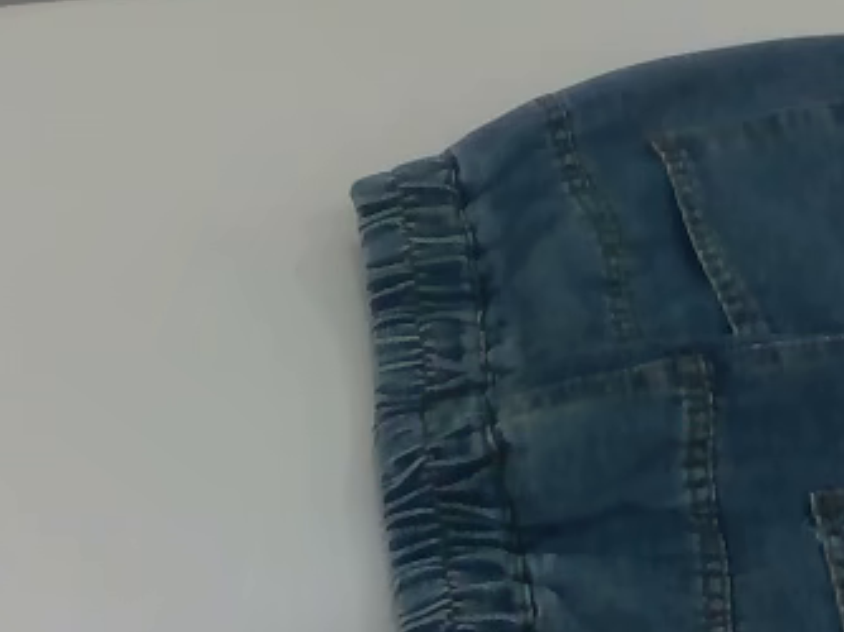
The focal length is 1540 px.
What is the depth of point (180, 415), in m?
0.555
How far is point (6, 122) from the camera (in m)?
0.643
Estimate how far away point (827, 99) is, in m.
0.639
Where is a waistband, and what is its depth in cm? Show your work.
Position in the image: (466, 605)
Endpoints: (380, 471), (500, 457)
Span in the image = sqrt((500 - 380)**2 + (471 - 457)**2) = 121 px
Actual span ~ 4.1 cm
Depth = focal length * actual span / span in the image = 1540 * 4.1 / 121 = 52.2 cm
